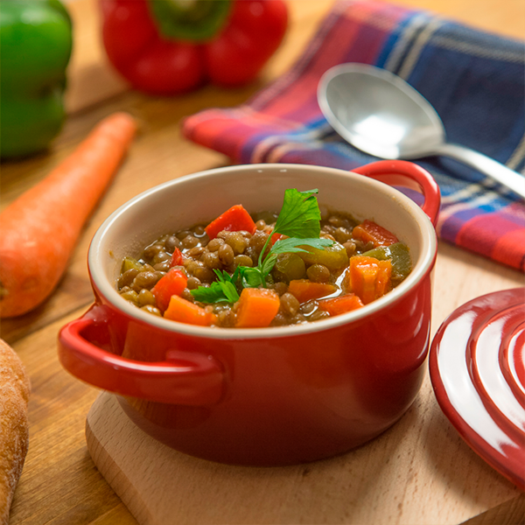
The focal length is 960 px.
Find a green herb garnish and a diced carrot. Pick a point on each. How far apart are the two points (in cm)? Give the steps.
Green herb garnish: pixel (287, 225), depth ≈ 28.7 cm
Diced carrot: pixel (188, 312), depth ≈ 26.4 cm
Difference across the image ≈ 3.7 cm
Depth difference = 28.7 − 26.4 = 2.3 cm
Total distance = √(difference across the image² + depth difference²) = √(3.7² + 2.3²) = 4.4 cm
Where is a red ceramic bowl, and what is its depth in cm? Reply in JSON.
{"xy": [261, 363], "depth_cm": 24.2}
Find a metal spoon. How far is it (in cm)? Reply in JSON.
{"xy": [395, 120], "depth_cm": 43.2}
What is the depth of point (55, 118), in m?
0.482
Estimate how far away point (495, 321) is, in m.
0.292
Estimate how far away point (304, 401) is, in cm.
25.1
